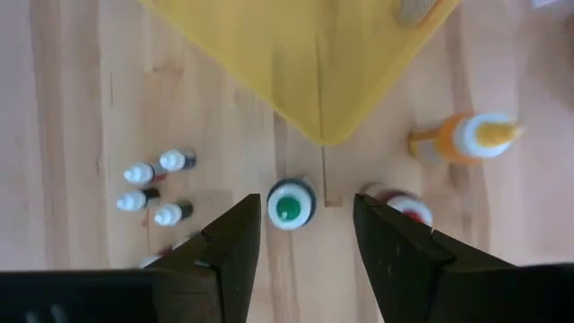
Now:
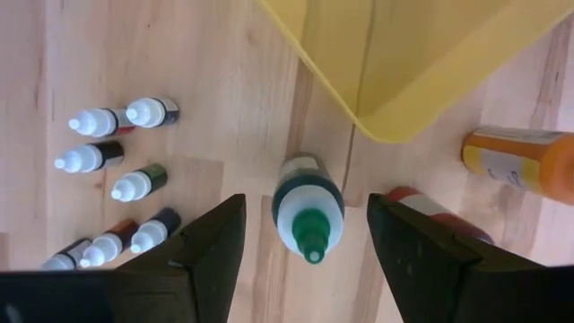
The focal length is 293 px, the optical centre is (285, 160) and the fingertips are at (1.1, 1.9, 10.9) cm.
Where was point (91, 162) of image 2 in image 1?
[139, 202]
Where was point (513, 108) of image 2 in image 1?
[438, 106]
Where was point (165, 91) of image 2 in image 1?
[184, 144]
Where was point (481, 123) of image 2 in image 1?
[417, 123]
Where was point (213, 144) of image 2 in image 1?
[223, 177]
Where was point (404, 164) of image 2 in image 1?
[369, 167]
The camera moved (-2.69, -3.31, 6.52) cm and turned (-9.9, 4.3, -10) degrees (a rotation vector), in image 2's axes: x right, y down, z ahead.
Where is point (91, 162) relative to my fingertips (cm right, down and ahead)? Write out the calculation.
Same point in image 1: (139, 202)
Lens distortion: small
With the camera's turn undone = (139, 202) rotated by (9.9, -4.3, 10) degrees = (110, 123)
Disparity in y = 123 - 162 = -39 px
Pixels from centre = 123 - 160 = -37 px
Depth = (focal length · move down - pixels from centre · move ahead) / disparity = (293 · (-3.31) - (-37) · 6.52) / (-39) = (-969.83 - (-241.24)) / (-39) = -728.59 / (-39) = 18.7 cm
Right of the camera = (x - centre x) · depth / focal length = (91 - 285) · 18.7 / 293 = -12.4 cm
Down from the camera = (y - centre y) · depth / focal length = (162 - 160) · 18.7 / 293 = 0.1 cm
From the fingertips = (right, down, depth) - fingertips = (-12.4, 0.1, 18.7) - (1.1, 1.9, 10.9) = (-13.5, -1.8, 7.8) cm
Is that point where the fingertips would close? no
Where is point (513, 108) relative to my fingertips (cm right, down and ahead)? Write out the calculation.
Same point in image 1: (438, 106)
Lens distortion: small
With the camera's turn undone = (438, 106) rotated by (9.9, -4.3, 10) degrees = (428, 81)
Disparity in x = 428 - 513 = -85 px
Pixels from centre = 428 - 285 = 143 px
Depth = (focal length · move right - pixels from centre · move ahead) / disparity = (293 · (-2.69) - 143 · 6.52) / (-85) = (-788.17 - 932.36) / (-85) = -1720.53 / (-85) = 20.2 cm
Right of the camera ≈ 16.0 cm
Down from the camera ≈ -3.6 cm
From the fingertips = (right, down, depth) - fingertips = (16.0, -3.6, 20.2) - (1.1, 1.9, 10.9) = (14.9, -5.5, 9.3) cm
Is that point where the fingertips would close? no
